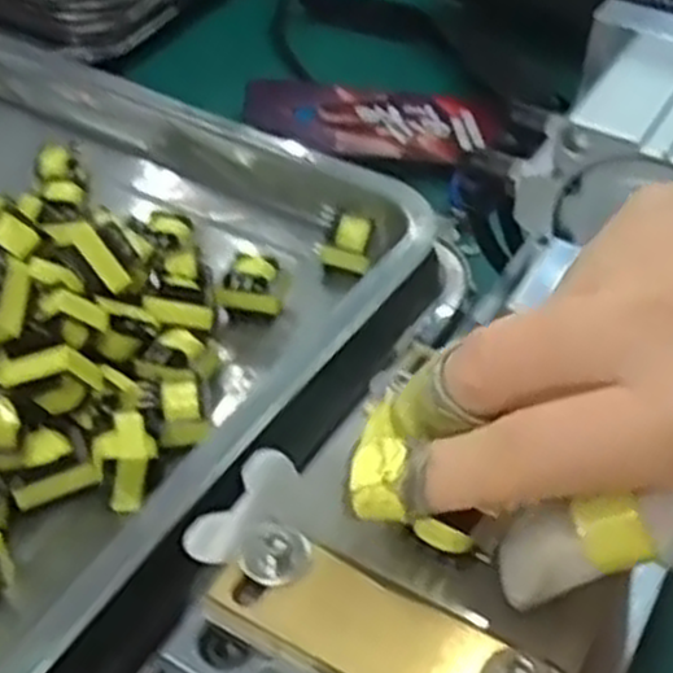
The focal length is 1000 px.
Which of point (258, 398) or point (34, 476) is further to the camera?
point (258, 398)

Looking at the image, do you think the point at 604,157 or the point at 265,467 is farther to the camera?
the point at 604,157

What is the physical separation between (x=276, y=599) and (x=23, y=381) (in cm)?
13.1

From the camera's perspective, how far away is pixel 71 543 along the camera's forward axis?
0.32 metres

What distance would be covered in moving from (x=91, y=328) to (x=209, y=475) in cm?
6.3

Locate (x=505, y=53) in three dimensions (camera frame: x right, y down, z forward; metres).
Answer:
(0.109, -0.182, 0.640)

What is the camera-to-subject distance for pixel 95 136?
472 mm

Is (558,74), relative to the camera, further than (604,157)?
Yes

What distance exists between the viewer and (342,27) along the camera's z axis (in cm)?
65.4

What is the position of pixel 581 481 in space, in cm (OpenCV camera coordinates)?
(4.8, 2.9, 19.9)

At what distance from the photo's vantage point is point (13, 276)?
12.53 inches

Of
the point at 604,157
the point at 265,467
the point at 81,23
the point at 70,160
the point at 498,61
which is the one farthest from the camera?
the point at 498,61

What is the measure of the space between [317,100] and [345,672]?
0.40m

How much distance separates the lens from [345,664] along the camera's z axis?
0.710 ft

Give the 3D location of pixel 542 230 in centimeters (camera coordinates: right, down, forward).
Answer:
(7.6, -3.9, 36.9)

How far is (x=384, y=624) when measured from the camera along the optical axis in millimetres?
224

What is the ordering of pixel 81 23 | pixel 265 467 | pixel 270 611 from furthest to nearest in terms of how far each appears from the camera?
pixel 81 23, pixel 265 467, pixel 270 611

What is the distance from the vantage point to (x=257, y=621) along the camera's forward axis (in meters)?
0.22

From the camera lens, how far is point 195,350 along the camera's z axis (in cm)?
35.2

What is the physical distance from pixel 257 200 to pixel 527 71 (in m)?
0.27

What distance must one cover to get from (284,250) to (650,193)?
0.23 metres

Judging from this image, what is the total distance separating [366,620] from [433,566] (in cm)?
2.3

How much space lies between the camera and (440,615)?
22.6 cm
